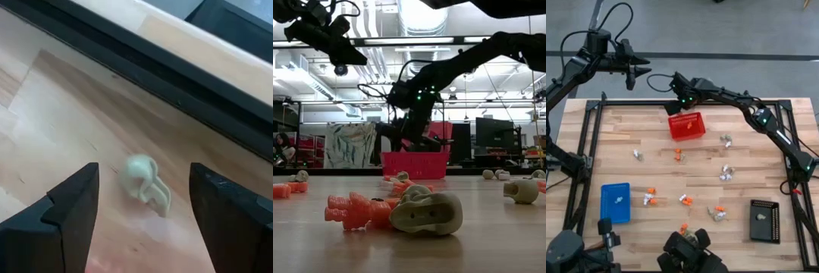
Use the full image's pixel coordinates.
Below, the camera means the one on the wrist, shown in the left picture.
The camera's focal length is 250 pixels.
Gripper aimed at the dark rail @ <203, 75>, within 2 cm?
No
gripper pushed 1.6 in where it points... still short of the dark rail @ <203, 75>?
No
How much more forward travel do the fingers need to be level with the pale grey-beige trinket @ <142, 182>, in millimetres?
14 mm.
